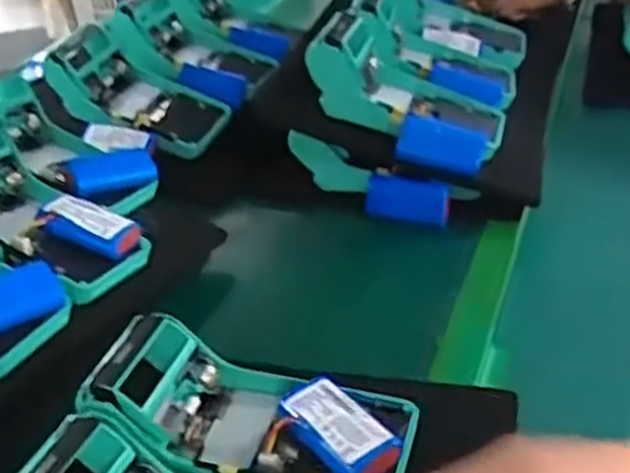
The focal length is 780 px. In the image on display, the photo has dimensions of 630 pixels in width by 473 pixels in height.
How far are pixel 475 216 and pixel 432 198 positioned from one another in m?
0.06

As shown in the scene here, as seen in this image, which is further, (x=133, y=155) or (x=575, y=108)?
(x=575, y=108)

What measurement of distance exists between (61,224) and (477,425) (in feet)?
1.00

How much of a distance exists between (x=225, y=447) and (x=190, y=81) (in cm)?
45.4

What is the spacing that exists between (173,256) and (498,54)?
40.3cm

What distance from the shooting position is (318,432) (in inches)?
15.56

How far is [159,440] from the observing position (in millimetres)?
400

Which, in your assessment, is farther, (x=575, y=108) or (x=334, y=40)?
(x=575, y=108)

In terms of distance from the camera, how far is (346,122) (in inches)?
25.78

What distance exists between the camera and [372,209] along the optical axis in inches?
25.72

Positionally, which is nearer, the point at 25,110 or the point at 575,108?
the point at 25,110

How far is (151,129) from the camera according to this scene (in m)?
0.73

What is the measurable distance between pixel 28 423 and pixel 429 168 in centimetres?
34.8

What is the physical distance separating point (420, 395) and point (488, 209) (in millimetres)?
252

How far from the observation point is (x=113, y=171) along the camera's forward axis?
595mm

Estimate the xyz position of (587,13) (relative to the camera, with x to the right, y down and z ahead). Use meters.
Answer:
(0.375, -0.307, 1.072)

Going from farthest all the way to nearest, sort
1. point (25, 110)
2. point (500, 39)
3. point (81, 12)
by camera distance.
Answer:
point (81, 12) → point (500, 39) → point (25, 110)

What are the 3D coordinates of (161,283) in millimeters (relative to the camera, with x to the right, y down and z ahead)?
(-120, 37, 609)

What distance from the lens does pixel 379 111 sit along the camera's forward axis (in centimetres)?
63.7

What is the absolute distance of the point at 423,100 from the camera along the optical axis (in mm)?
692

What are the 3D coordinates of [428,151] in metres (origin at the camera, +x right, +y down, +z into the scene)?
(0.089, -0.067, 0.612)

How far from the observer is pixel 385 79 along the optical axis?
2.239 ft

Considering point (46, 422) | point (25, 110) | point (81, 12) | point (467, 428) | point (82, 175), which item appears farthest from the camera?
point (81, 12)
